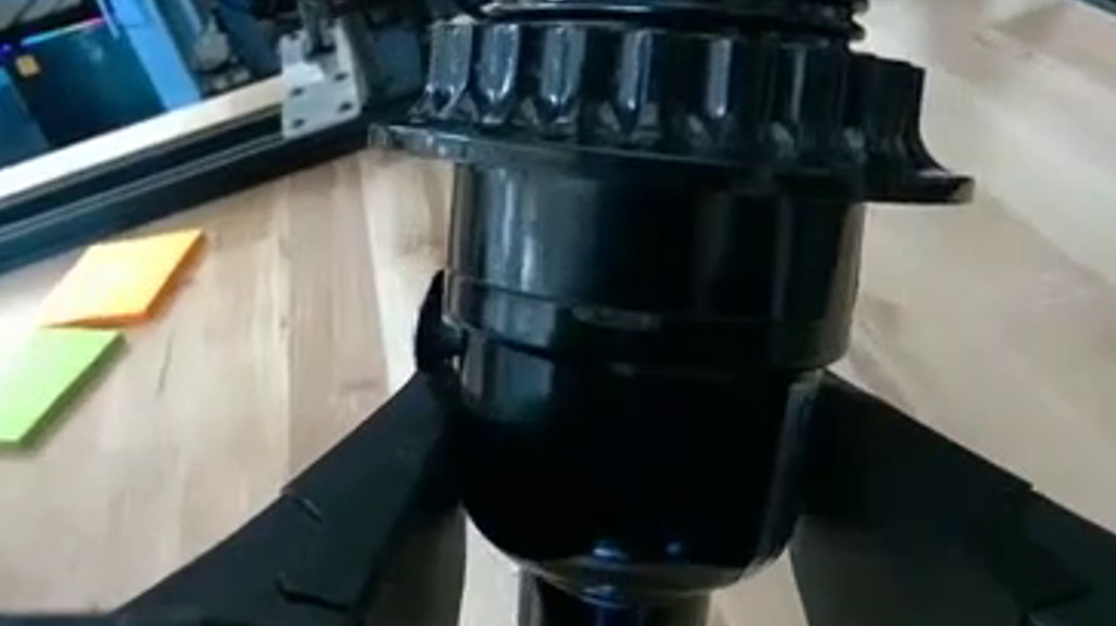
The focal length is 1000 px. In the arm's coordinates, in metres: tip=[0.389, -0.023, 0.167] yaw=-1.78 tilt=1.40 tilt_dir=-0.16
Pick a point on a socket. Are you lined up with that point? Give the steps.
Socket: pixel (633, 296)
Going straight down, the gripper lands at: (640, 415)
Offset right in the image ≈ 0.005 m
Offset up in the image ≈ -0.016 m, after correcting for the viewing angle (in raw pixels, the point is above the landing spot)
Image right, in the arm's axes = (cos(yaw), sin(yaw)) = (cos(-1.78), sin(-1.78)) = (-0.208, -0.978)
Image up, in the arm's axes = (-sin(yaw), cos(yaw)) = (0.978, -0.208)
Move = offset right × image right + offset up × image up = 0.005 × (-0.208, -0.978) + (-0.016) × (0.978, -0.208) = (-0.017, -0.002) m
Target = tip + move = (0.389, -0.023) + (-0.017, -0.002) = (0.372, -0.025) m
Distance to move = √((-0.017)² + (-0.002)²) = 0.017 m
Lined up (within 0.02 m)? 0.017 < 0.02, so yes
